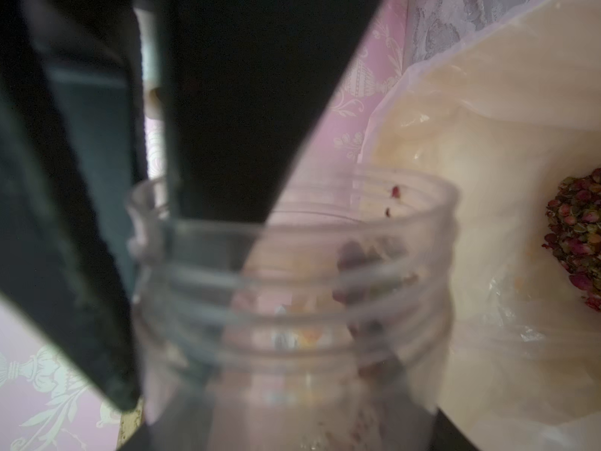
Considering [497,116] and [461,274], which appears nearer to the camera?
[497,116]

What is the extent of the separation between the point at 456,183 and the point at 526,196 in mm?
93

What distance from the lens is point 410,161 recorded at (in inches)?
8.21

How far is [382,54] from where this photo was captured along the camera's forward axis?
1.898 feet

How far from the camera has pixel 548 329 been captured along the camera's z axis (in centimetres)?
23.8

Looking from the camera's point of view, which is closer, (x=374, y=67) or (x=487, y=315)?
(x=487, y=315)

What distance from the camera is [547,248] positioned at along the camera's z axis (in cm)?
28.1

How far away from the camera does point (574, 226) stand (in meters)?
0.258

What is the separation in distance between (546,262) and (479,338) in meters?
0.124

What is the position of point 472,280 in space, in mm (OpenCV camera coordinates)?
(168, 50, 252)

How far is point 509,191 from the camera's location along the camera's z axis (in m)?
0.250

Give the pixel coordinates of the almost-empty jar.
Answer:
(289, 281)

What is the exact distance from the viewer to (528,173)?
0.249 metres

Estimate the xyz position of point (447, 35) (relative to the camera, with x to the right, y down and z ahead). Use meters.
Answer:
(0.273, -0.332, 0.471)

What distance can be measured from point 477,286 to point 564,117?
14.9cm

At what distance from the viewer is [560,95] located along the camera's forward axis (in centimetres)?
15.4

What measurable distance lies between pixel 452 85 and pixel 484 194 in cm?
12.6

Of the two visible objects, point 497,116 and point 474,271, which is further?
point 474,271
